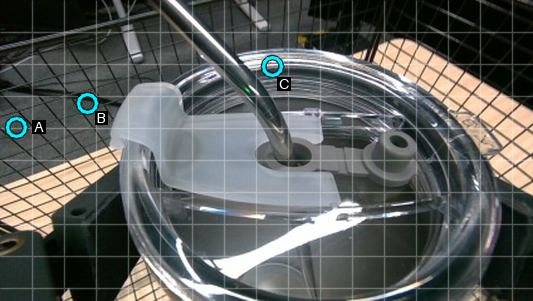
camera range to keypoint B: 1.25 metres
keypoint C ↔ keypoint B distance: 1.40 metres
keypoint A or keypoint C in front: keypoint C
